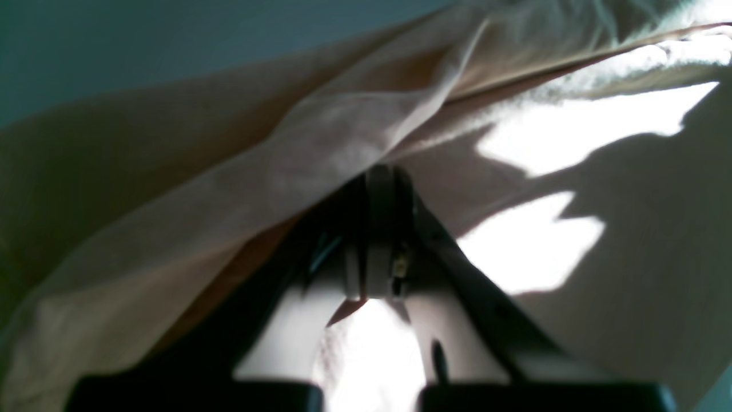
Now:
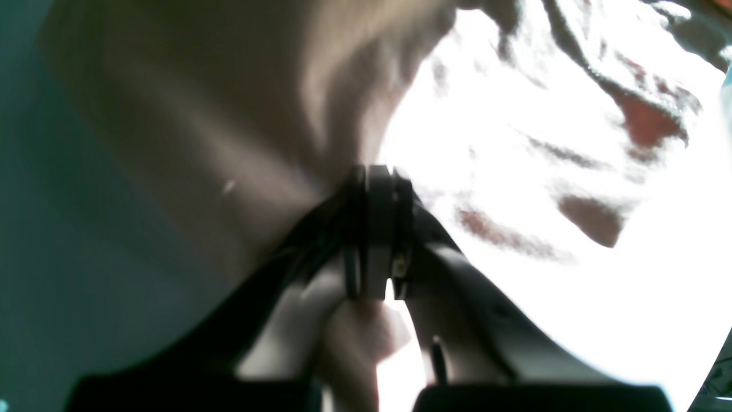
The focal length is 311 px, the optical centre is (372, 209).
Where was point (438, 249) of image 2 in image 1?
on the gripper
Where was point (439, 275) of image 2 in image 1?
on the gripper
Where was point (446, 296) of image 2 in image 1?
on the gripper
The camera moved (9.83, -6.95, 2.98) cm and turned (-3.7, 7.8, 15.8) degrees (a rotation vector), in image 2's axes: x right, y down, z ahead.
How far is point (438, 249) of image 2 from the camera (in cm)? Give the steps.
Match in image 1: it moves with the camera, so can't triangulate
Depth by eye ≈ 8.0 cm
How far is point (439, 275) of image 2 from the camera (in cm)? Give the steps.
Match in image 1: it moves with the camera, so can't triangulate
Depth by eye ≈ 7.4 cm
